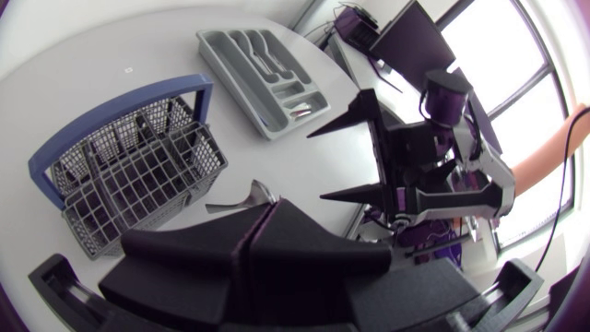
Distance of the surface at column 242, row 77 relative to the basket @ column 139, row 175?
Taking depth into account, the basket @ column 139, row 175 and the surface at column 242, row 77 are 400 mm apart.
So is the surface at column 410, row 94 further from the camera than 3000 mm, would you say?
no
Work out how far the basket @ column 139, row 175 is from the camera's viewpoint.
The range from the camera to the basket @ column 139, row 175 is 192 mm.
